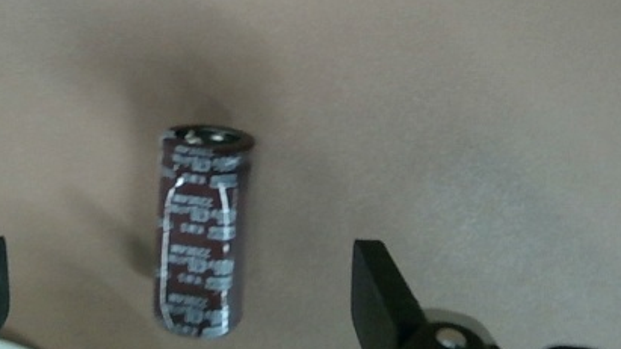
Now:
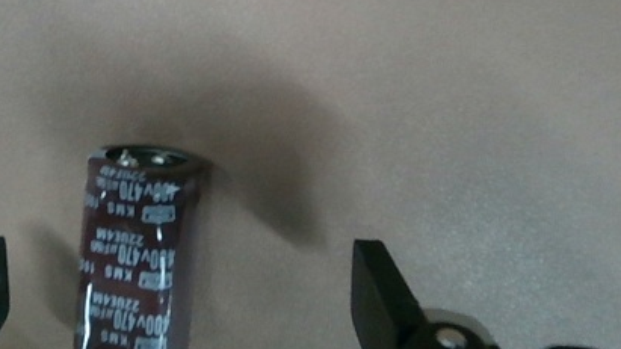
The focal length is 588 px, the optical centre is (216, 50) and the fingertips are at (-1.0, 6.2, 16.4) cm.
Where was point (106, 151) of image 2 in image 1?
[174, 132]
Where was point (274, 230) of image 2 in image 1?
[306, 188]
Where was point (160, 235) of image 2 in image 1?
[225, 197]
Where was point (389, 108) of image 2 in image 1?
[399, 88]
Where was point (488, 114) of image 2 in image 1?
[481, 91]
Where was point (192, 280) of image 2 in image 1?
[247, 231]
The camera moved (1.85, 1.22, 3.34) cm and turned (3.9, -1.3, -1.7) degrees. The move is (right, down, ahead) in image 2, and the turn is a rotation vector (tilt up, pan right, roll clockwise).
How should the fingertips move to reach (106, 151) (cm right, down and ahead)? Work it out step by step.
Match in image 1: (174, 132)
Lens distortion: small
Corrected for the turn = (174, 132) rotated by (-3.9, 1.3, 1.7) degrees = (184, 172)
Disparity in x = 184 - 106 = 78 px
Pixels from centre = 184 - 216 = -32 px
Depth = (focal length * move right - pixels from centre * move ahead) / disparity = (588 * 1.85 - (-32) * 3.34) / 78 = (1087.8 - (-106.88)) / 78 = 1194.68 / 78 = 15.3 cm
Right of the camera = (x - centre x) * depth / focal length = (106 - 216) * 15.3 / 588 = -2.9 cm
Down from the camera = (y - centre y) * depth / focal length = (151 - 50) * 15.3 / 588 = 2.6 cm
Offset = (right, down, depth) - fingertips = (-2.9, 2.6, 15.3) - (-1.0, 6.2, 16.4) = (-1.9, -3.6, -1.1) cm
Would the fingertips close on that exact spot? no
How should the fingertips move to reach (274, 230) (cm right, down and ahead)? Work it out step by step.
Match in image 1: (306, 188)
Lens distortion: small
Corrected for the turn = (306, 188) rotated by (-3.9, 1.3, 1.7) degrees = (317, 234)
Disparity in x = 317 - 274 = 43 px
Pixels from centre = 317 - 216 = 101 px
Depth = (focal length * move right - pixels from centre * move ahead) / disparity = (588 * 1.85 - 101 * 3.34) / 43 = (1087.8 - 337.34) / 43 = 750.46 / 43 = 17.5 cm
Right of the camera = (x - centre x) * depth / focal length = (274 - 216) * 17.5 / 588 = 1.7 cm
Down from the camera = (y - centre y) * depth / focal length = (230 - 50) * 17.5 / 588 = 5.4 cm
Offset = (right, down, depth) - fingertips = (1.7, 5.4, 17.5) - (-1.0, 6.2, 16.4) = (2.7, -0.8, 1.1) cm
Would the fingertips close on that exact spot? maybe
